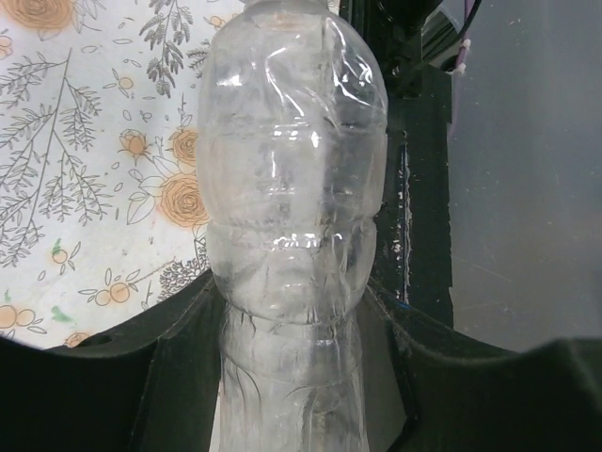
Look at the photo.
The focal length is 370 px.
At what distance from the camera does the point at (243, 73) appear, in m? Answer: 0.10 m or so.
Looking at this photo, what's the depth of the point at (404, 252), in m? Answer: It's roughly 0.34 m from the lens.
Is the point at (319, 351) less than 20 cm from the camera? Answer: Yes
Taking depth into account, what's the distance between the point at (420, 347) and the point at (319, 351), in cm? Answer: About 4 cm, straight-line.
